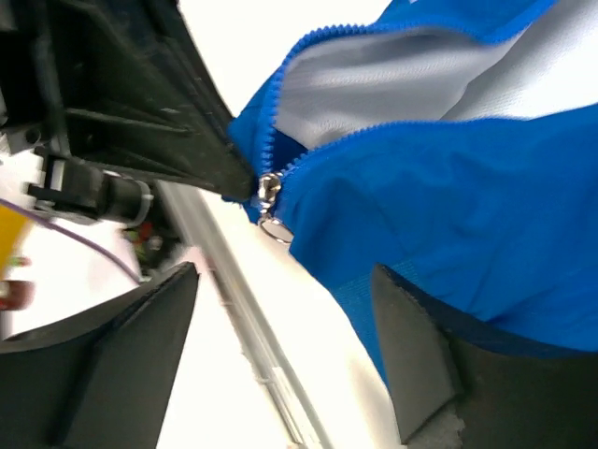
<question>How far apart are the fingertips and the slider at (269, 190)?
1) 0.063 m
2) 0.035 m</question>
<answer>2) 0.035 m</answer>
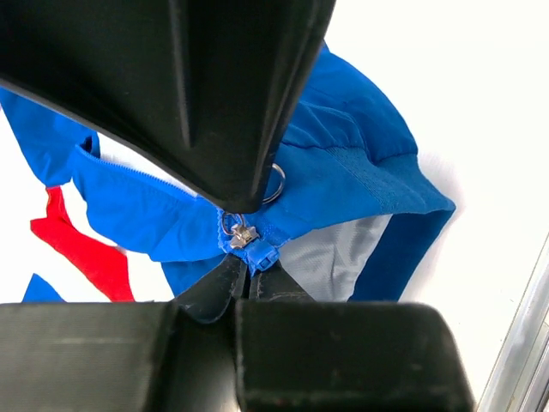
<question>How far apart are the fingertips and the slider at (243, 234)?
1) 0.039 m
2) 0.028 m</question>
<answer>2) 0.028 m</answer>
